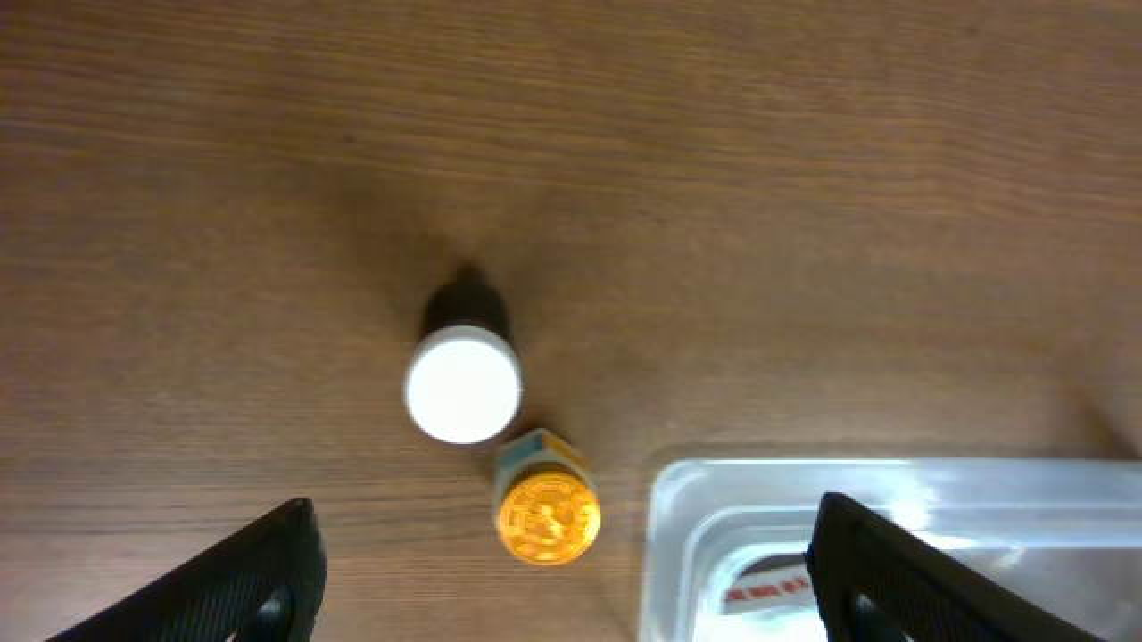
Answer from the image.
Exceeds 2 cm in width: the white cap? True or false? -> True.
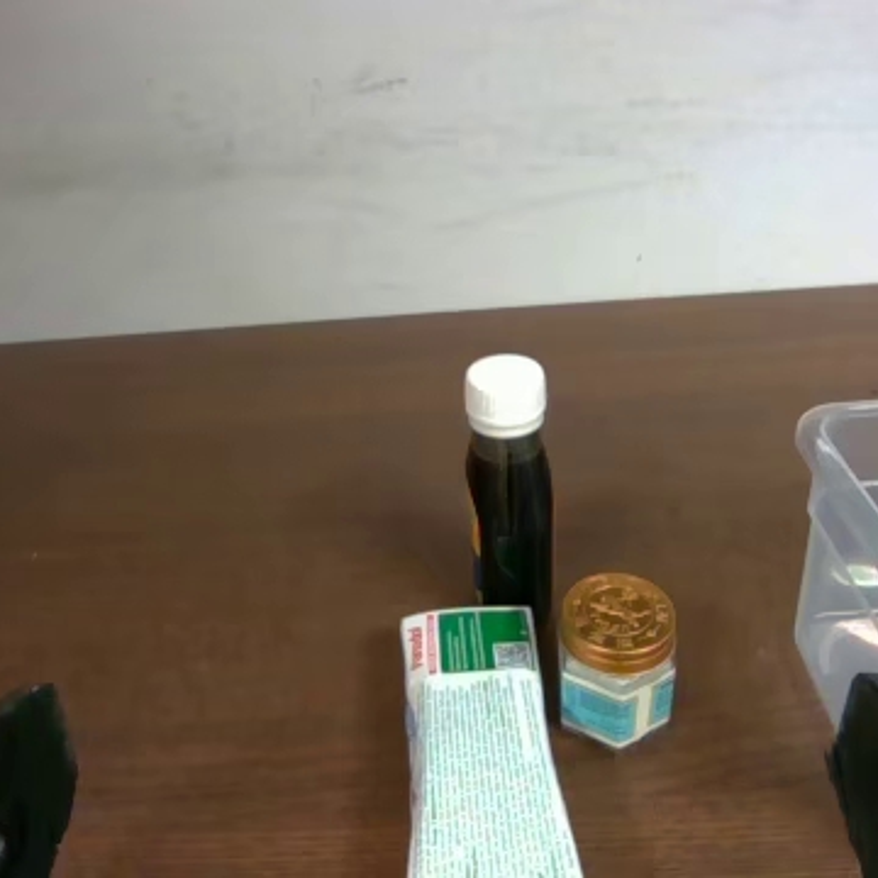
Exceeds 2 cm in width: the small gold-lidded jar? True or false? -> True.
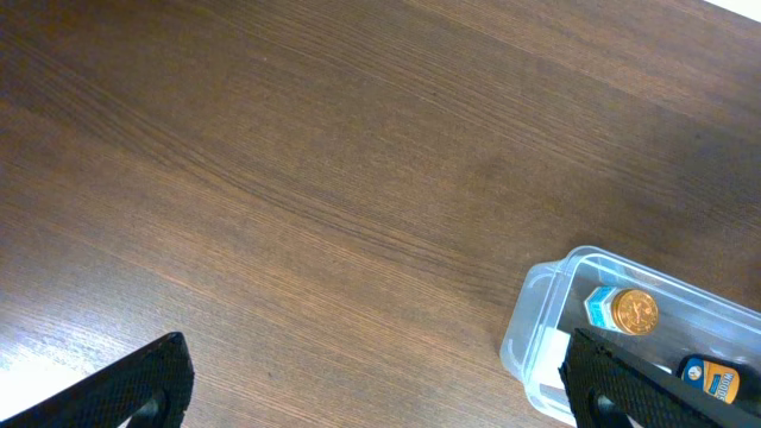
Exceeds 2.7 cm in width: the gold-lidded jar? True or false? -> True.
